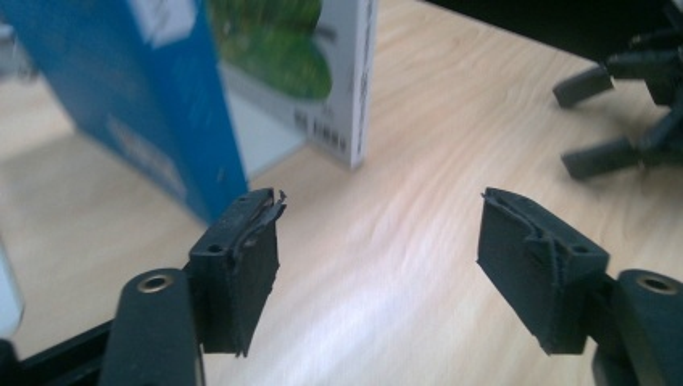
Judging by eye, the point at (593, 219) is 23.5 centimetres from the camera.
When the point at (26, 39) and the point at (234, 55) are compared by distance to the camera, the closer is the point at (26, 39).
The distance from the camera to the point at (545, 205) is 24.2 centimetres.
From the point at (234, 55) to the point at (26, 39) it is 12.4 centimetres.
The distance of the point at (561, 147) from the point at (477, 353) is about 19.5 centimetres.
